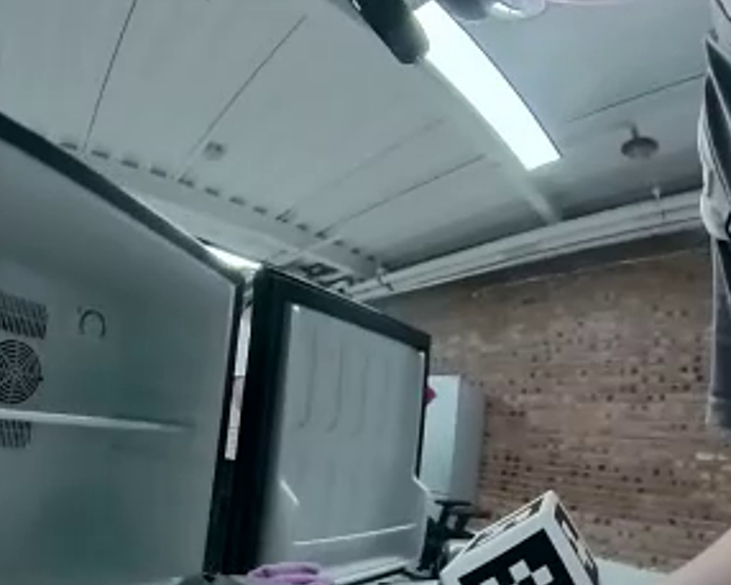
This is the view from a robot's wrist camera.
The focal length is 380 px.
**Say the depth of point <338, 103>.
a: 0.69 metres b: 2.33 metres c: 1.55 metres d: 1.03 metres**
b

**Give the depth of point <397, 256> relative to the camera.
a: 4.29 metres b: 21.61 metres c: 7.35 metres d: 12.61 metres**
a

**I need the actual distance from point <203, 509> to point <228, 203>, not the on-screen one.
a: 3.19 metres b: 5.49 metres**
a

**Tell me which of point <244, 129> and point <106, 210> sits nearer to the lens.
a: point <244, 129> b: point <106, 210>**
b

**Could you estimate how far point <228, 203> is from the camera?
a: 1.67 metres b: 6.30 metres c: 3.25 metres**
c

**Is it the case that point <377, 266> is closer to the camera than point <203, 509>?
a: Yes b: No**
b

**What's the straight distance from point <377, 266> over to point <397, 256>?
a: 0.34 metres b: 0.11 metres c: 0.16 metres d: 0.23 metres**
d

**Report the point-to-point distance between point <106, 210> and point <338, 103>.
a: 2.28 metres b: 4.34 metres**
a

